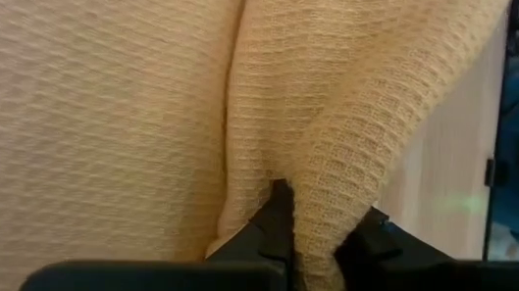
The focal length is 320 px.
the cloth seen at <176, 83> distance to camera: 10 centimetres
L/R offset to the cloth seen at <176, 83>: left: 4 centimetres
Fingers up or down in cam image for the cloth seen at <176, 83>: up
